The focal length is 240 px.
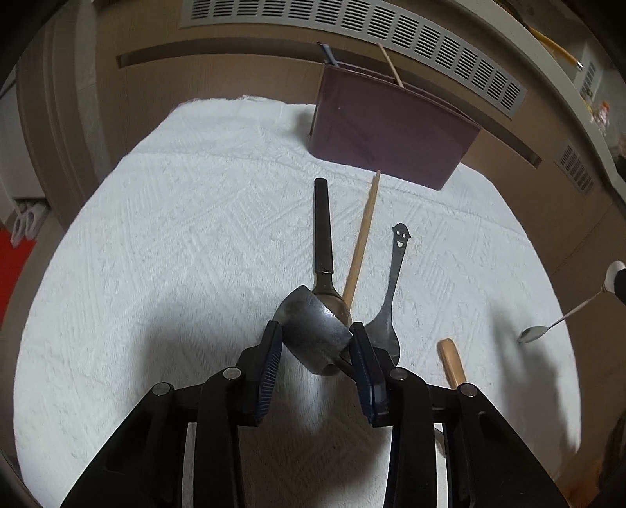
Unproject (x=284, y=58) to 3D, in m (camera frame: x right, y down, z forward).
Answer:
(-0.043, -0.304, 0.256)

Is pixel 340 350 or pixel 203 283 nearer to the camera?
pixel 340 350

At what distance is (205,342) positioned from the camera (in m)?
0.114

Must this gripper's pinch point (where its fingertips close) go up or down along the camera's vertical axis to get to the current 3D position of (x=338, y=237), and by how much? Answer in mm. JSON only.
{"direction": "up", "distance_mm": 54}

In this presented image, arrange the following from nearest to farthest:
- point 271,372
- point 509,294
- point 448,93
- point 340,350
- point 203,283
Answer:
point 271,372 < point 340,350 < point 203,283 < point 509,294 < point 448,93

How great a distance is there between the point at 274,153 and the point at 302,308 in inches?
6.98

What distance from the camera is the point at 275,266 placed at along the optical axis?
15.3 cm

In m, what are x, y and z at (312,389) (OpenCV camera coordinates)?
(-0.001, 0.065, 0.113)

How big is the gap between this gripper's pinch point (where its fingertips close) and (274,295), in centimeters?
3.0

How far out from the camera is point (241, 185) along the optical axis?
192mm

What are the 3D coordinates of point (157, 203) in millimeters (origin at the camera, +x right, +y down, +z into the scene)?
(-127, -49, 161)

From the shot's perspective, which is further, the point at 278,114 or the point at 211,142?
the point at 278,114

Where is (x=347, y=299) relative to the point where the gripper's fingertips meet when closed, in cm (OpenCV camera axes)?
(2.1, -1.3, 1.9)

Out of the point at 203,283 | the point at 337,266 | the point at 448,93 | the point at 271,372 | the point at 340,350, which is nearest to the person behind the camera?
the point at 271,372

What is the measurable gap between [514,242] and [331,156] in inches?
11.32

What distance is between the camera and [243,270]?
5.73 inches

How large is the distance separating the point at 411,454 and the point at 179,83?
1.575 feet

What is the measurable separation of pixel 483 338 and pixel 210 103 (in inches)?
17.83

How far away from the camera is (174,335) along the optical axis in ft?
0.366

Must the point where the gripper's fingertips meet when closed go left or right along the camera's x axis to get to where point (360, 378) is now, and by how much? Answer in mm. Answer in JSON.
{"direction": "right", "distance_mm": 18}

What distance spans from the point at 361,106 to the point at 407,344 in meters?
0.209

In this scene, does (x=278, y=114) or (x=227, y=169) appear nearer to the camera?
(x=227, y=169)

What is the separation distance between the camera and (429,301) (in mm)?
164

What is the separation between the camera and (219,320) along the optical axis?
0.406ft

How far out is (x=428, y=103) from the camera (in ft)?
0.587

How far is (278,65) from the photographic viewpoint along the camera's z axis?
265 millimetres

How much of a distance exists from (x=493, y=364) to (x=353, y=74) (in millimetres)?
274
